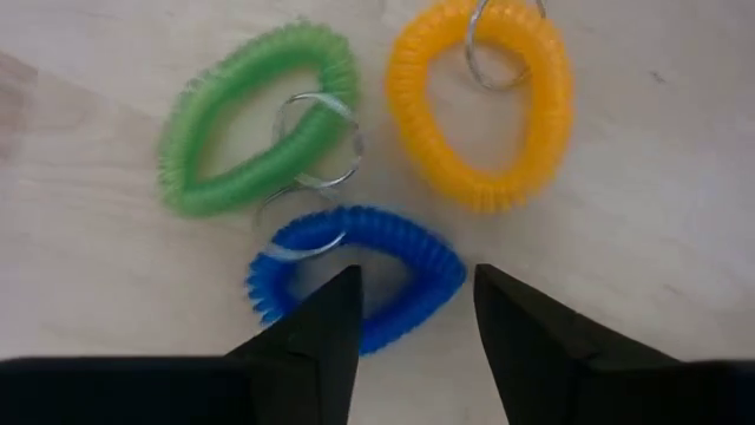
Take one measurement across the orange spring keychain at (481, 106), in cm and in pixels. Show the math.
Actual size: about 4.6 cm
Opposite edges: (391, 106), (571, 106)
Apparent size = 571 - 391 = 180 px
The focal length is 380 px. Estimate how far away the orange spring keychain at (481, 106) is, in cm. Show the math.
Depth = focal length * actual size / apparent size = 380 * 4.6 / 180 = 9.7 cm
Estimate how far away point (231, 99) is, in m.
0.099
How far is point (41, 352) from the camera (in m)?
0.118
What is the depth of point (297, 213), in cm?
10.7
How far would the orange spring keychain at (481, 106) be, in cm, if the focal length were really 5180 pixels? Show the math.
Depth = focal length * actual size / apparent size = 5180 * 4.6 / 180 = 132.4 cm
